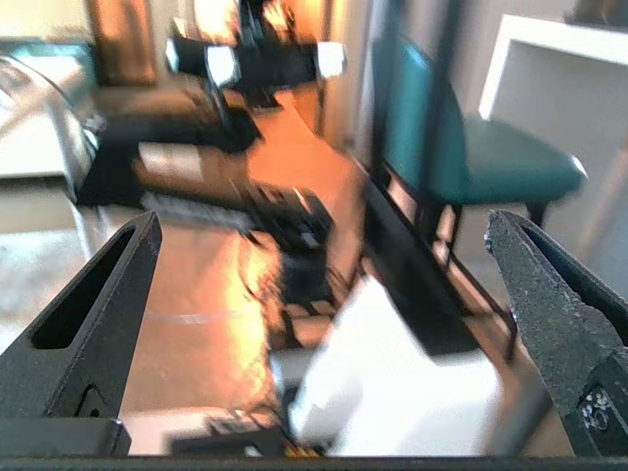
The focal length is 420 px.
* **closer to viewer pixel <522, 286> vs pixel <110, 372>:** pixel <110, 372>
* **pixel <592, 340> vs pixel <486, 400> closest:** pixel <592, 340>
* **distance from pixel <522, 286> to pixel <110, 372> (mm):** 99
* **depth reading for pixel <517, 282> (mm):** 113
